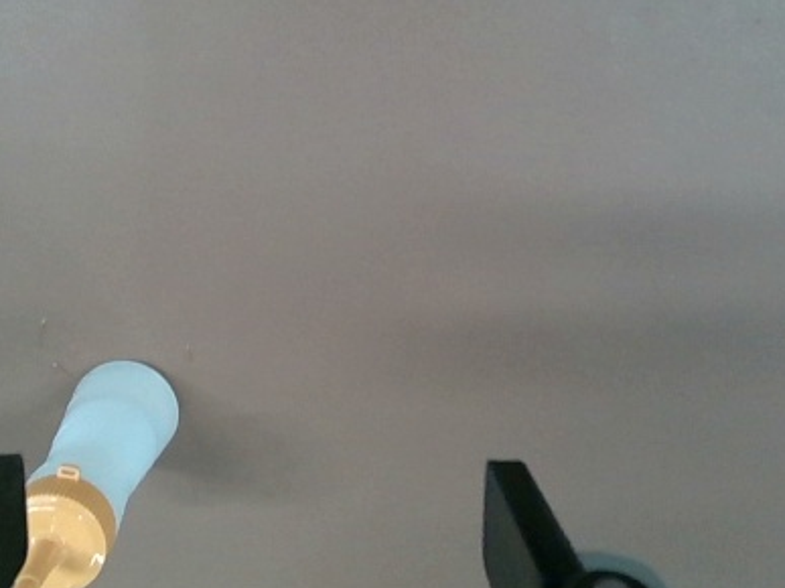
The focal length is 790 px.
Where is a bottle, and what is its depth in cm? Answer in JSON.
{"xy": [120, 414], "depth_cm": 45.7}
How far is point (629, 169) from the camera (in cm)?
50.3
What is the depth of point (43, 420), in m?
0.53
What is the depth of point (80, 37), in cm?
48.8
